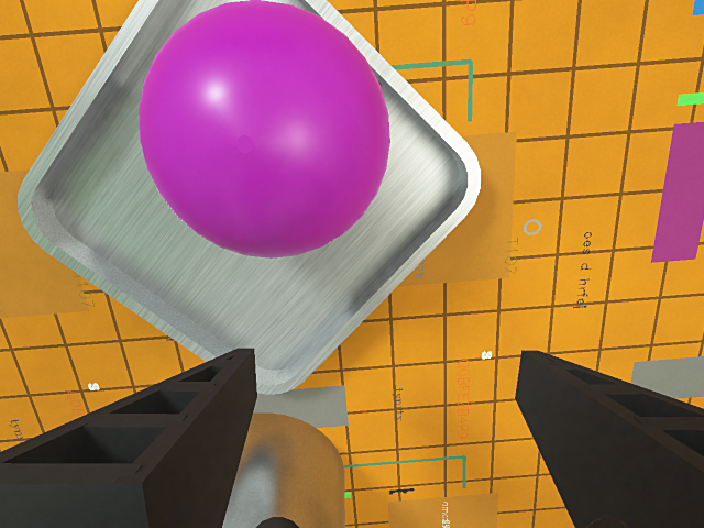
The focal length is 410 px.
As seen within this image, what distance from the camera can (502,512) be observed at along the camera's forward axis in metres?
0.21

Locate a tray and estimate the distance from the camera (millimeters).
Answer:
(202,282), 163 millimeters

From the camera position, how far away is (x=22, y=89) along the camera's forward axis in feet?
0.47

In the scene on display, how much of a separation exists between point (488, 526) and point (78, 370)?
0.708ft

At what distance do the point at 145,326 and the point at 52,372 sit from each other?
0.05 metres

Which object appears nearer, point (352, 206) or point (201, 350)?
point (352, 206)

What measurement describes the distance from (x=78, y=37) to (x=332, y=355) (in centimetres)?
15.0

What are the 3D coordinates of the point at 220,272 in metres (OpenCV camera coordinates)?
(-0.052, 0.003, 0.162)

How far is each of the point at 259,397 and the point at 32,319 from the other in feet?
0.33

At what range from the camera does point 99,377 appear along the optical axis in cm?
18.0

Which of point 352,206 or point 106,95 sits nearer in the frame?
point 352,206

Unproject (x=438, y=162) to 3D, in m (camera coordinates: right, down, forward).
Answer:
(0.032, -0.038, 0.151)

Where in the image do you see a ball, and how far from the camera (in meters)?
(264, 129), 0.083 meters

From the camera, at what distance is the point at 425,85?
14.5cm

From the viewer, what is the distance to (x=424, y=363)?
18.1 cm

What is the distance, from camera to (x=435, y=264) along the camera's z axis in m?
0.17

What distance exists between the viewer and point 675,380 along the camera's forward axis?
7.37 inches

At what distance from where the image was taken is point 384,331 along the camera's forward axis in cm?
17.6
